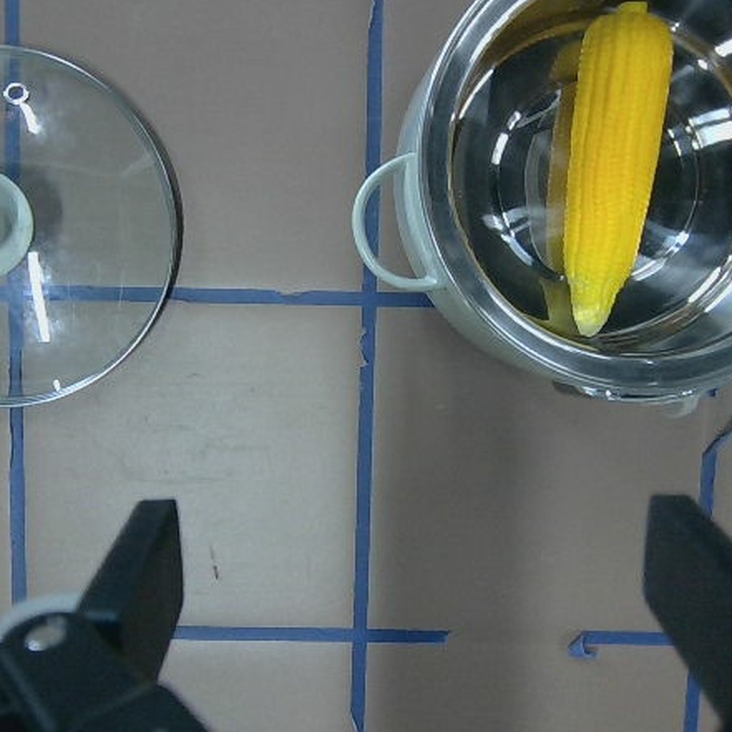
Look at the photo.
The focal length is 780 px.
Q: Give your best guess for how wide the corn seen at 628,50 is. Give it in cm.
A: 4.6 cm
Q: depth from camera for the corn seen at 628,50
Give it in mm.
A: 424 mm
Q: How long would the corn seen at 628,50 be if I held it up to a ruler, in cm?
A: 18.5 cm
